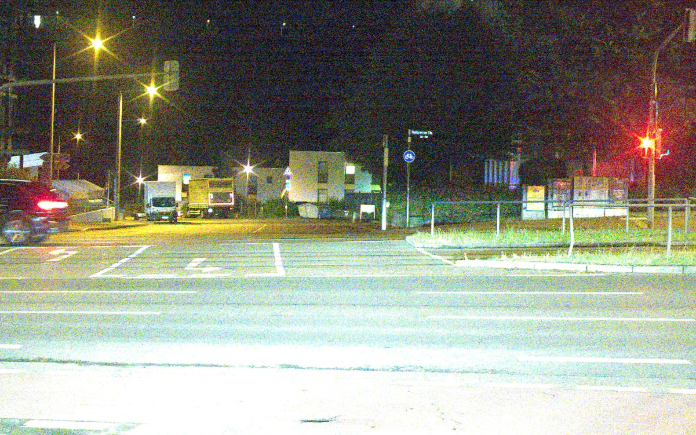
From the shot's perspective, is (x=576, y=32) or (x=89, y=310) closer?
(x=89, y=310)

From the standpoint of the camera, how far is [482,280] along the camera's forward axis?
2265 cm

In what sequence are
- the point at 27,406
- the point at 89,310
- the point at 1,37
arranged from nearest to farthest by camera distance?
the point at 27,406, the point at 89,310, the point at 1,37

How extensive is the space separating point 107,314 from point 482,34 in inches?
1703

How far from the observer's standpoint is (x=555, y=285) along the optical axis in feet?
70.4

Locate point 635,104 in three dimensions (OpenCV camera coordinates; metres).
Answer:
(10.59, -4.12, 55.25)

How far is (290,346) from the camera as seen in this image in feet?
46.5

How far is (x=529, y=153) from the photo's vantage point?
63.2 meters

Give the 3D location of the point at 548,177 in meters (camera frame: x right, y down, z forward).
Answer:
(8.16, -1.64, 61.28)

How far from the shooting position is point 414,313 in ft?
57.6

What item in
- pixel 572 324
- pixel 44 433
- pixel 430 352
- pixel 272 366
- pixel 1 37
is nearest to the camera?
pixel 44 433

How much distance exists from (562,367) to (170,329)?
14.9 ft

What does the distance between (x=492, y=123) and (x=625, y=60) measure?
6919 millimetres

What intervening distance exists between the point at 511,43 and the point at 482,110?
3735 millimetres

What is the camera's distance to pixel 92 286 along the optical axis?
21653 mm

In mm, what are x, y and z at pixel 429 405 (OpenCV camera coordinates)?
(577, 1327, 10704)

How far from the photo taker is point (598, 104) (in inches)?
2010

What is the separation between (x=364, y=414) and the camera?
10.3m

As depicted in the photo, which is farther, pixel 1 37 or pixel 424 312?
pixel 1 37

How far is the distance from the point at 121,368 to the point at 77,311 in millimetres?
5247

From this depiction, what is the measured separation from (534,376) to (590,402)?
4.78 ft

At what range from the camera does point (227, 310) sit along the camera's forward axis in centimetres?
1788

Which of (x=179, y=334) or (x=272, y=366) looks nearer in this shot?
(x=272, y=366)
